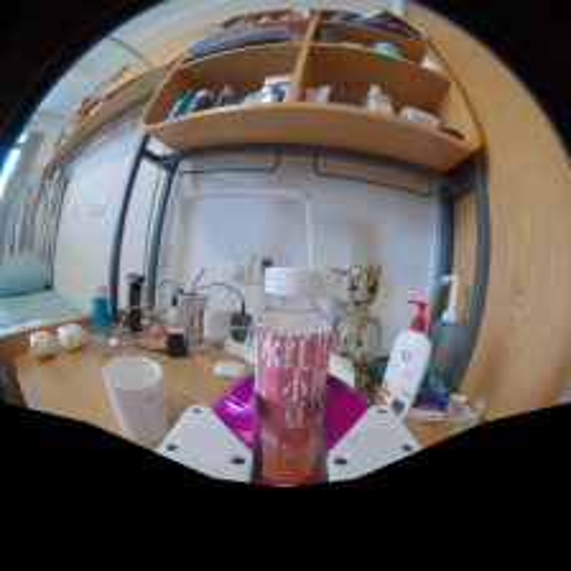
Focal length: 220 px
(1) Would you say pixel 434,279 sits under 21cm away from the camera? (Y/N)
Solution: N
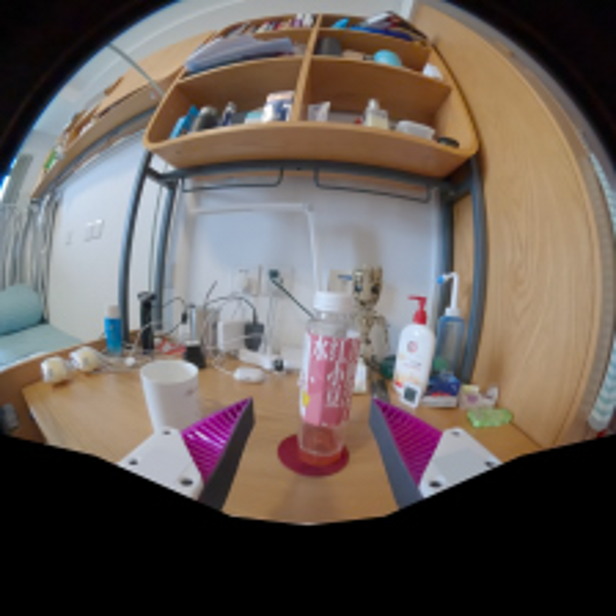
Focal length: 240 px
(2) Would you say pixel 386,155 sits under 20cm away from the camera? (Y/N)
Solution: N
